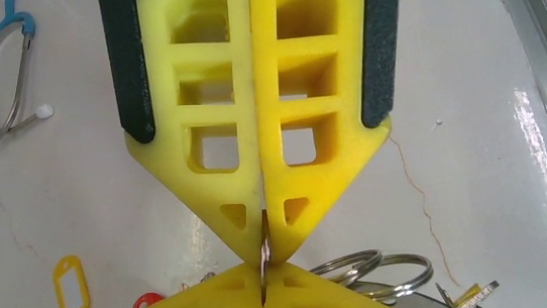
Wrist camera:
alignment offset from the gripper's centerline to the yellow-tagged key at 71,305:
12.6 centimeters left, 14.0 centimeters down
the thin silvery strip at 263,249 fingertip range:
1.8 centimeters
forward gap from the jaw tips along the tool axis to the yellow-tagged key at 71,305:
11.5 centimeters
